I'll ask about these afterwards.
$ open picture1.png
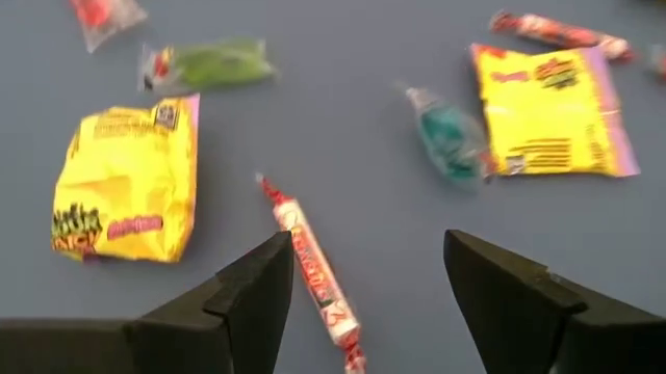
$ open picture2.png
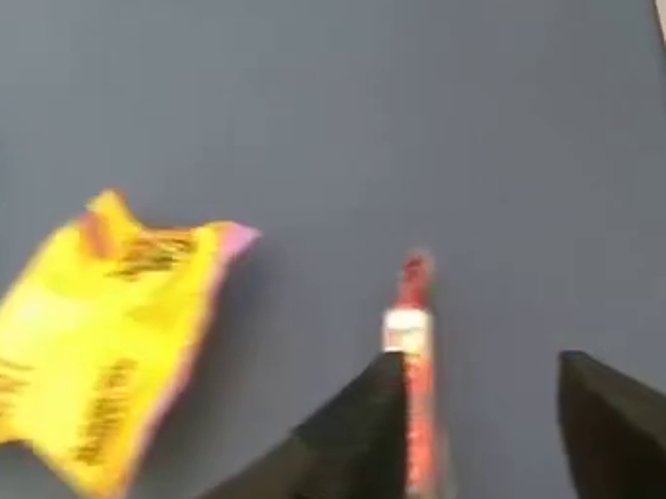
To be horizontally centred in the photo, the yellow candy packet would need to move right.
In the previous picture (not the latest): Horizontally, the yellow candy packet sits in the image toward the left.
